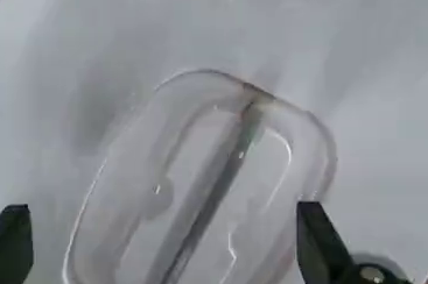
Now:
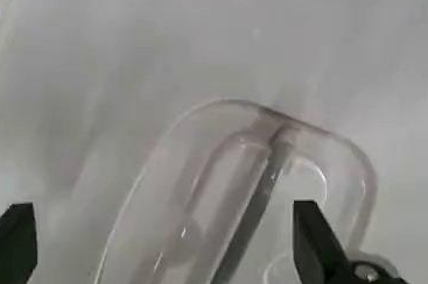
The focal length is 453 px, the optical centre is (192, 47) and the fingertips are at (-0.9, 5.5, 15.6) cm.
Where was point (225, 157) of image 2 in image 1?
[200, 122]
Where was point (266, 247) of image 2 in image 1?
[233, 209]
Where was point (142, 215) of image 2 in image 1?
[121, 172]
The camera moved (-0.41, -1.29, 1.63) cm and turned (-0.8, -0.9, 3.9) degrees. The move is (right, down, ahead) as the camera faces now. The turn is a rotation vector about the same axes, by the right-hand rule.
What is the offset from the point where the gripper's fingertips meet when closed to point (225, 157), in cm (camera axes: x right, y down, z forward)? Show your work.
Match in image 1: (200, 122)
Lens distortion: small
With the camera's turn undone = (200, 122) rotated by (0.8, 0.9, -3.9) degrees = (212, 115)
Shift in y = 115 − 157 = -42 px
Pixels from centre = 115 − 47 = 68 px
Depth = (focal length × move down − pixels from centre × move ahead) / shift = (453 × (-1.29) − 68 × 1.63) / (-42) = (-584.37 − 110.84) / (-42) = -695.21 / (-42) = 16.6 cm
Right of the camera = (x − centre x) × depth / focal length = (225 − 192) × 16.6 / 453 = 1.2 cm
Down from the camera = (y − centre y) × depth / focal length = (157 − 47) × 16.6 / 453 = 4.0 cm
From the fingertips = (right, down, depth) − fingertips = (1.2, 4.0, 16.6) − (-0.9, 5.5, 15.6) = (2.1, -1.5, 1.0) cm
Between the fingers? maybe
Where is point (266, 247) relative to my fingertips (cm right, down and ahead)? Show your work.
Match in image 1: (233, 209)
Lens distortion: small
With the camera's turn undone = (233, 209) rotated by (0.8, 0.9, -3.9) degrees = (251, 199)
Shift in y = 199 − 247 = -48 px
Pixels from centre = 199 − 47 = 152 px
Depth = (focal length × move down − pixels from centre × move ahead) / shift = (453 × (-1.29) − 152 × 1.63) / (-48) = (-584.37 − 247.76) / (-48) = -832.13 / (-48) = 17.3 cm
Right of the camera = (x − centre x) × depth / focal length = (266 − 192) × 17.3 / 453 = 2.8 cm
Down from the camera = (y − centre y) × depth / focal length = (247 − 47) × 17.3 / 453 = 7.6 cm
From the fingertips = (right, down, depth) − fingertips = (2.8, 7.6, 17.3) − (-0.9, 5.5, 15.6) = (3.7, 2.1, 1.7) cm
Between the fingers? no
